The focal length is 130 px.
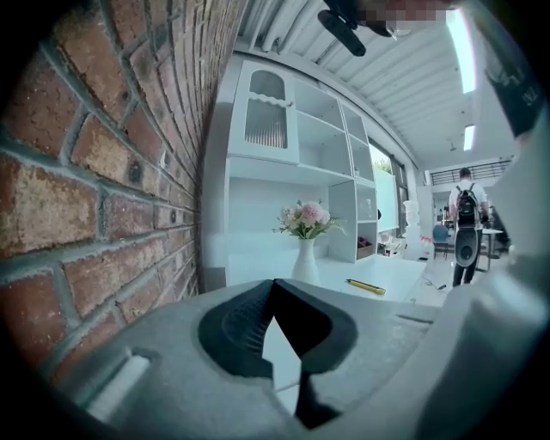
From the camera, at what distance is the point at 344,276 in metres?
0.54

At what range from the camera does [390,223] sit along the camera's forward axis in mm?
2274

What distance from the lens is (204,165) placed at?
676 millimetres

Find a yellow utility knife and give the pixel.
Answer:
(364, 285)

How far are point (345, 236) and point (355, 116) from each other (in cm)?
98.1

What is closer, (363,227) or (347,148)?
(347,148)

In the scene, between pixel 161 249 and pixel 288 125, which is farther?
pixel 288 125

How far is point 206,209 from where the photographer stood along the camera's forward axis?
0.68 meters

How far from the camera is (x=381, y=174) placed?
215.4cm

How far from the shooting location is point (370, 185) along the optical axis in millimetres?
759

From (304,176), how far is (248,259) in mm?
549

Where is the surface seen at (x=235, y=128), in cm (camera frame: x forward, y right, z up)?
(43.2, -14.5, 33.8)

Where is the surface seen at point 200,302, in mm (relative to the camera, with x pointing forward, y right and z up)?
(66, -45, -53)

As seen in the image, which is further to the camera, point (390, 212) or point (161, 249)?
point (390, 212)

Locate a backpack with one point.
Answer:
(466, 210)

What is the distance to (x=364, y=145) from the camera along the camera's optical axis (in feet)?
2.57

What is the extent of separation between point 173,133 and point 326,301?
14.75 inches

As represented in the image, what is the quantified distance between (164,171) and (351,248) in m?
0.90

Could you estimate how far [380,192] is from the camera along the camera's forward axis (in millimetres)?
2095
